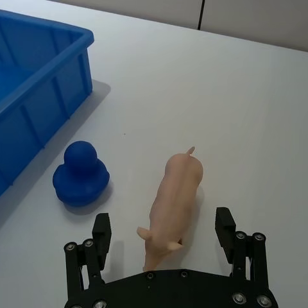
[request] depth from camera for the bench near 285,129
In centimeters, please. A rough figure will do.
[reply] Roughly 30 centimeters.
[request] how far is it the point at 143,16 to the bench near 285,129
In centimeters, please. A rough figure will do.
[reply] I'd say 34 centimeters.
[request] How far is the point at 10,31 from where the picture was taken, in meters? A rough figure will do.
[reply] I'd estimate 0.30 meters.
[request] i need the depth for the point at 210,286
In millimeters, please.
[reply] It's roughly 104 millimeters from the lens.
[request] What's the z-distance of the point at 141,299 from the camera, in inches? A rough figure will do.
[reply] Maybe 4 inches.
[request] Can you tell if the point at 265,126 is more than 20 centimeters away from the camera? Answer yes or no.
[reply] Yes
